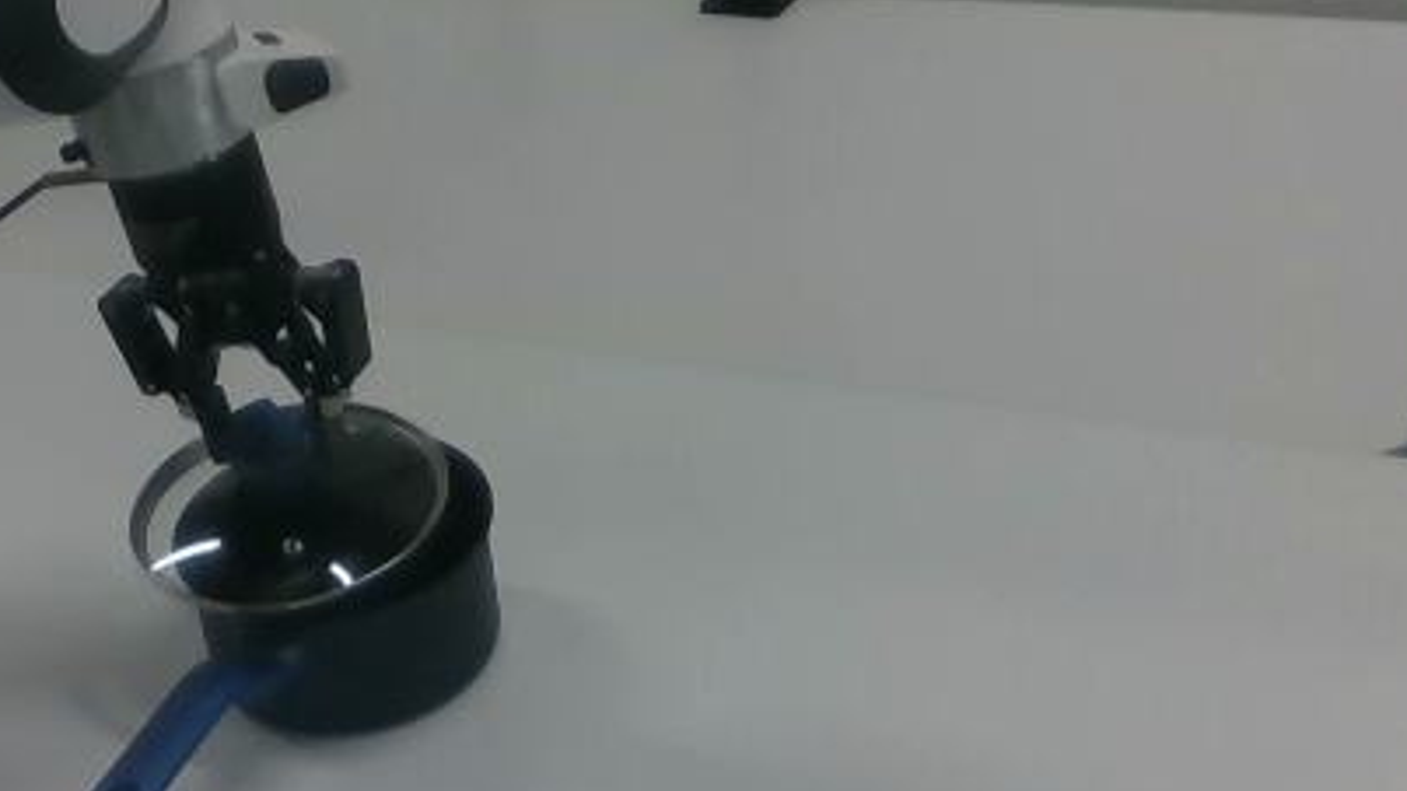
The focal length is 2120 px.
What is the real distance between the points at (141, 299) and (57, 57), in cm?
22.0
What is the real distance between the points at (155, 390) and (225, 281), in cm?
8.5
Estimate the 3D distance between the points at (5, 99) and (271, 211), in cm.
18.0
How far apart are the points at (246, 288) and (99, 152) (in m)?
0.100
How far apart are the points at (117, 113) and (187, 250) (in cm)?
7.5
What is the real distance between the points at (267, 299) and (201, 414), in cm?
8.9
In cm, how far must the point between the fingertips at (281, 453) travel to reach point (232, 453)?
2.9
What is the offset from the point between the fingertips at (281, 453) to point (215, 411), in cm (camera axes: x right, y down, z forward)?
-3.4, -2.2, -0.1
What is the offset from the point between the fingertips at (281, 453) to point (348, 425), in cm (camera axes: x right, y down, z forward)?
3.5, -1.4, -2.3
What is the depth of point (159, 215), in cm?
100.0
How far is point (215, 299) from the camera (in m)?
1.047
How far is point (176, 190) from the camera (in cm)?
99.1
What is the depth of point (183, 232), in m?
1.001
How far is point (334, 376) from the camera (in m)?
1.042
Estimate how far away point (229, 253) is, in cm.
100.9
